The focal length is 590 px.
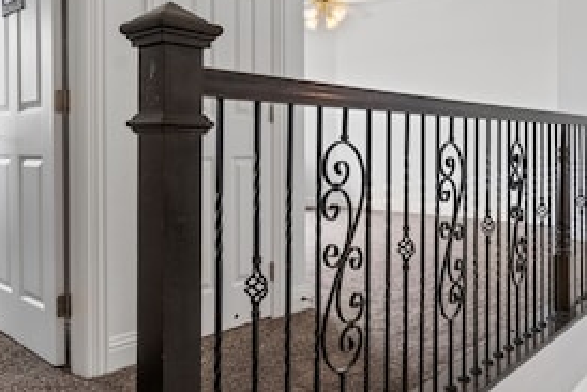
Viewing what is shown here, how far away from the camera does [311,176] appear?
6121 mm

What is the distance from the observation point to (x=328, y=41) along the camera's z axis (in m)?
7.76

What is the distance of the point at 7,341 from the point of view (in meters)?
2.55

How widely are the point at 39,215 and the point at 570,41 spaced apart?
436cm

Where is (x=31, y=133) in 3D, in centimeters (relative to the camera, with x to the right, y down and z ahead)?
(-104, -26, 235)

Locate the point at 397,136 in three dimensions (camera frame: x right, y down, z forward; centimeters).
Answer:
(119, -71, 671)

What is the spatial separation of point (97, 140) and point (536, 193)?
6.06 feet

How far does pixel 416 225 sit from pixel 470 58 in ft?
6.38

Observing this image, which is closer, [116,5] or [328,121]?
[116,5]

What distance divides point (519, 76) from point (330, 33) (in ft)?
8.81

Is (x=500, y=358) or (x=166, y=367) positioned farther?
(x=500, y=358)

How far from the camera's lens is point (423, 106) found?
1.69 meters

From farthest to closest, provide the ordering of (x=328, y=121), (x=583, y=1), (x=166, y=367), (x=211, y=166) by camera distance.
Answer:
(x=328, y=121)
(x=583, y=1)
(x=211, y=166)
(x=166, y=367)

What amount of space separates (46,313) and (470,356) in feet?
5.35

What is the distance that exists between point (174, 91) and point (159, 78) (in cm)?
4

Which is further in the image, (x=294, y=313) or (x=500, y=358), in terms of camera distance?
(x=294, y=313)

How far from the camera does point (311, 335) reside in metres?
2.64

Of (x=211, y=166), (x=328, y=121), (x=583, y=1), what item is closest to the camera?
(x=211, y=166)

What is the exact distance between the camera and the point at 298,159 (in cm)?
307

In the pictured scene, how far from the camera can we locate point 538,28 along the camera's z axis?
589cm

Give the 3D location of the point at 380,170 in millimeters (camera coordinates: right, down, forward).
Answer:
(1130, -363, 7677)

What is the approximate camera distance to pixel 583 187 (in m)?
3.29

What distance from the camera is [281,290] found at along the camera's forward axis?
9.18 feet
